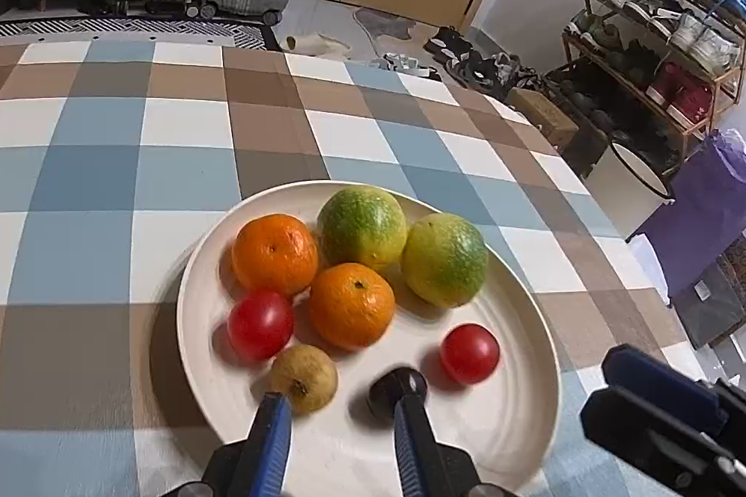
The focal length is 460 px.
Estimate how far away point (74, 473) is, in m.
0.152
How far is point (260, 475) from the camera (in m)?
0.090
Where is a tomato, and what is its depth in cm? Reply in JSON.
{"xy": [471, 348], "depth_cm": 22.1}
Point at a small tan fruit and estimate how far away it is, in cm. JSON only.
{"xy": [304, 372], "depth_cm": 18.3}
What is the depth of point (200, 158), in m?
0.290
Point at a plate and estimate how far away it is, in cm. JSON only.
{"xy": [342, 473], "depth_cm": 18.8}
